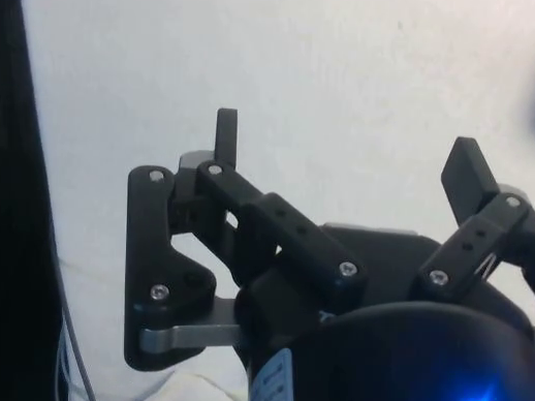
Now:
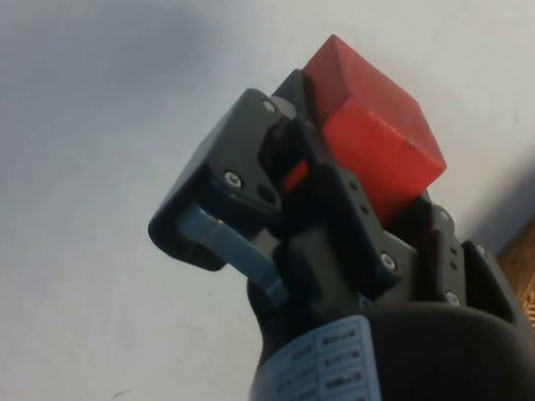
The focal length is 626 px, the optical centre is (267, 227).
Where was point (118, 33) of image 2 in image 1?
out of view
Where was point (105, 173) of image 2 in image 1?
[223, 37]
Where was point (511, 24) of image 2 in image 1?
out of view
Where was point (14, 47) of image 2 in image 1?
out of view
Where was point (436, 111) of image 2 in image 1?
out of view
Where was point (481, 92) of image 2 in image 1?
out of view
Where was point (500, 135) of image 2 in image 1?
out of view
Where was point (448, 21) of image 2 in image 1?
out of view
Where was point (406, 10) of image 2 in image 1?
out of view
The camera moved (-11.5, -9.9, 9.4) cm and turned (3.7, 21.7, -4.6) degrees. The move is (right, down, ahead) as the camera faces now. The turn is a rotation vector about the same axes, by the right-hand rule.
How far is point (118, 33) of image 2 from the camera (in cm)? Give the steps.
In image 1: out of view, so can't triangulate
Depth ≈ 32.1 cm
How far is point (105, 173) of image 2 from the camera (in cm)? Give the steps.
In image 1: (223, 37)
Lens distortion: small
Without the rotation = (223, 37) rotated by (-3.7, -21.7, 4.6) degrees = (-15, 51)
Disparity in y = 51 - 173 = -122 px
Pixels from centre = 51 - 227 = -176 px
Depth = (focal length · move down - pixels from centre · move ahead) / disparity = (626 · (-9.9) - (-176) · 9.4) / (-122) = (-6197.4 - (-1654.4)) / (-122) = -4543 / (-122) = 37.2 cm
